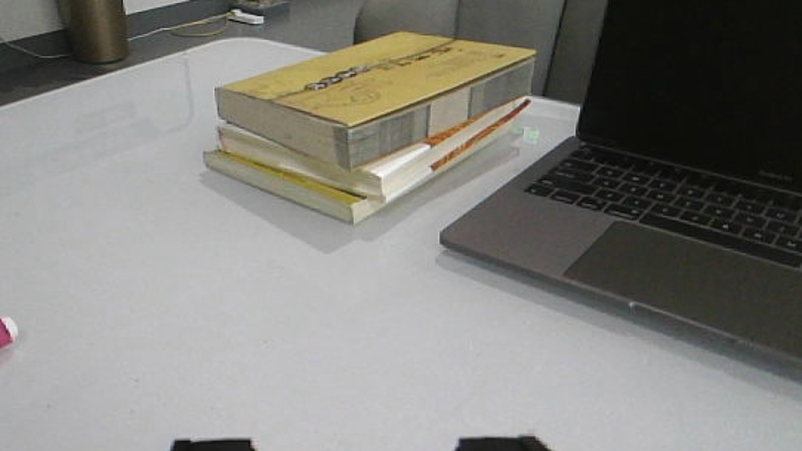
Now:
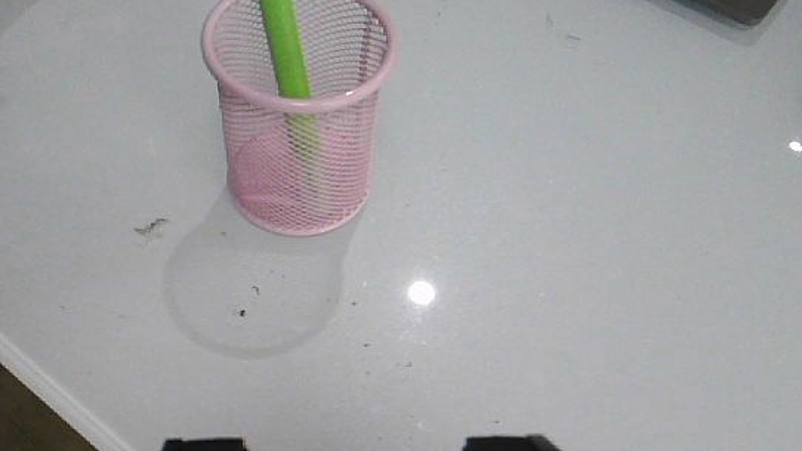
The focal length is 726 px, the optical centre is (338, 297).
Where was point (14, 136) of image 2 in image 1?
out of view
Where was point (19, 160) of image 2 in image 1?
out of view
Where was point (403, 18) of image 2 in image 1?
out of view
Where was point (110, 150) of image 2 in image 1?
out of view
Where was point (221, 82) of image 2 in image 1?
out of view
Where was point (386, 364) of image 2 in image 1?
out of view
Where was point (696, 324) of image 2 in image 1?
out of view
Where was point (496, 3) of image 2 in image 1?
[608, 437]
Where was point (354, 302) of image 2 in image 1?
out of view
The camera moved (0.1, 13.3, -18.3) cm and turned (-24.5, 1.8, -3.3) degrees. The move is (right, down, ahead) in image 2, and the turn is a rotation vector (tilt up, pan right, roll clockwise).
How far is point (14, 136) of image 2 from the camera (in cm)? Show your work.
Same point in image 1: out of view, so can't triangulate
Depth by eye ≈ 43.2 cm
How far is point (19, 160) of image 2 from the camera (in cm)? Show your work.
Same point in image 1: out of view, so can't triangulate
Depth by eye ≈ 42.3 cm
